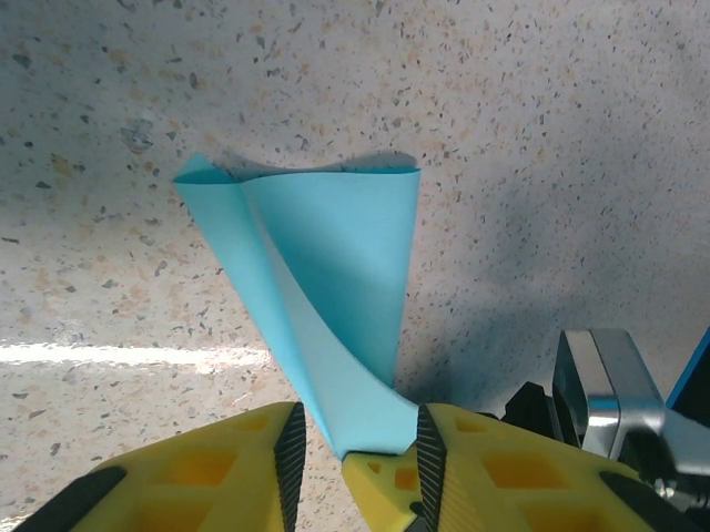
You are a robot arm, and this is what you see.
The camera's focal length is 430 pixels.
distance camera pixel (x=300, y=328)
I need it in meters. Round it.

0.15

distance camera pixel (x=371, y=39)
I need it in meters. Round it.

0.13

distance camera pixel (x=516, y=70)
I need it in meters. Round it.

0.17

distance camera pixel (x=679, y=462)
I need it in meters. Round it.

0.13

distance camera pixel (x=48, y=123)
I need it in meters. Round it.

0.10

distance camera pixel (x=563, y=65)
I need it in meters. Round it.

0.19

